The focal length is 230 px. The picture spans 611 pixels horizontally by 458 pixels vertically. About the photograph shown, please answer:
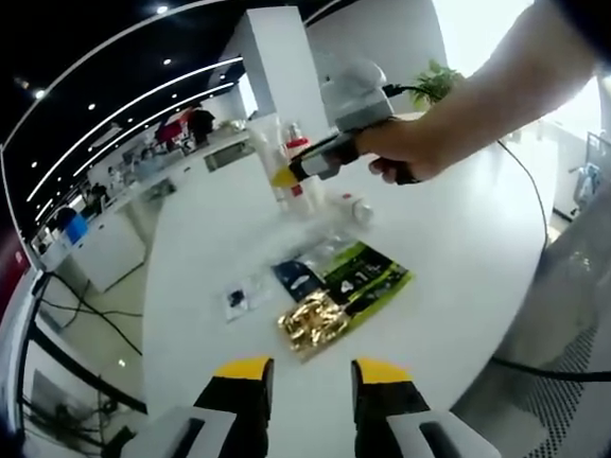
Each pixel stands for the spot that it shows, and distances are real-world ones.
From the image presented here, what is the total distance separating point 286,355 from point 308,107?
2.874m

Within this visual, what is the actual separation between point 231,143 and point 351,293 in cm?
252.3

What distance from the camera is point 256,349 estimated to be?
0.202 m

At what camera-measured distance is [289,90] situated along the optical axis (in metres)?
2.346

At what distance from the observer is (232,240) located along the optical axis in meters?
0.398

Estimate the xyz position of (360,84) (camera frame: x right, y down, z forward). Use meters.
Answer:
(0.052, -0.147, 0.186)

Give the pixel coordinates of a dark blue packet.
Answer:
(298,278)

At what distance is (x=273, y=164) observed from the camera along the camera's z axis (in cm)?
35.7

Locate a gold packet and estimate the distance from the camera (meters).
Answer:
(312, 320), 0.211 meters

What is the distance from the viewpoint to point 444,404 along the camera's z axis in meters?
0.108

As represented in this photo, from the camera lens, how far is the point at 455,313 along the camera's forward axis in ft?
0.569

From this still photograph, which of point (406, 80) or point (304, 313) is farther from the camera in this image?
point (406, 80)

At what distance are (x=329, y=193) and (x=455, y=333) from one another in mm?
352

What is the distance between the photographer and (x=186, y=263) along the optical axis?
38.0 cm

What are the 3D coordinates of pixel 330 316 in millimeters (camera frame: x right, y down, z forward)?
(25, 86, 210)

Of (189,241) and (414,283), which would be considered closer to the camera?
(414,283)

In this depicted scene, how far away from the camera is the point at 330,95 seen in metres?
0.210

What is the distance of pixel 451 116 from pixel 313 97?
281.2 centimetres

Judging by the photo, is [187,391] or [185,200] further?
[185,200]

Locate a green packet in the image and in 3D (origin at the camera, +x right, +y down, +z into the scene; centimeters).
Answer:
(365, 278), at (6.7, 5.4, 24.0)
